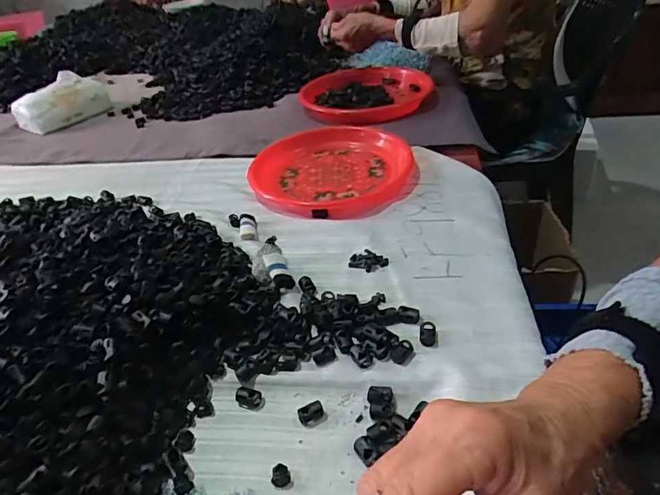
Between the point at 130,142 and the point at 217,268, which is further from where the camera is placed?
the point at 130,142

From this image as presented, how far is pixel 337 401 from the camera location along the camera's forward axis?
1.204 feet

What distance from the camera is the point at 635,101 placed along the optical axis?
38.63 inches

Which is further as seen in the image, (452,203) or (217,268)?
(452,203)

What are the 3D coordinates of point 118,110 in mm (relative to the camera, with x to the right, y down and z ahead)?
(-425, -276, 939)

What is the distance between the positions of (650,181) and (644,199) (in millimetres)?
75

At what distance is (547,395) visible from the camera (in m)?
0.228

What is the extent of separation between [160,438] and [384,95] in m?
0.584

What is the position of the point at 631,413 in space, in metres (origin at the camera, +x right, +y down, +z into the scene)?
(0.152, 0.083, 0.222)

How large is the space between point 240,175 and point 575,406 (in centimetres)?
54.1

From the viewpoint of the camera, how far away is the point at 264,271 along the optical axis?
0.464m

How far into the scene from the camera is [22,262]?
17.63 inches

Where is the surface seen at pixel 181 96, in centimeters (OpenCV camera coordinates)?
(-29.0, -29.6, 90.7)

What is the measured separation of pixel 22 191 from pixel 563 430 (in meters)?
0.780

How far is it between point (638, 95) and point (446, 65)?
1.846 feet

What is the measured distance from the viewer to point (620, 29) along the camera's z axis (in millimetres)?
630

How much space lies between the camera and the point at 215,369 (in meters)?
0.394

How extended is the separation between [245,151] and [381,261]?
0.356 m

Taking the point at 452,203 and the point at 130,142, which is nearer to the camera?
the point at 452,203

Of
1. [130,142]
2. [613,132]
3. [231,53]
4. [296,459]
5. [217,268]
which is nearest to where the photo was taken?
[296,459]

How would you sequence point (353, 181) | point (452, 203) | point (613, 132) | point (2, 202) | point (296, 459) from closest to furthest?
point (296, 459) → point (452, 203) → point (353, 181) → point (2, 202) → point (613, 132)

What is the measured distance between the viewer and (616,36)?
635mm

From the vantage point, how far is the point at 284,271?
464mm
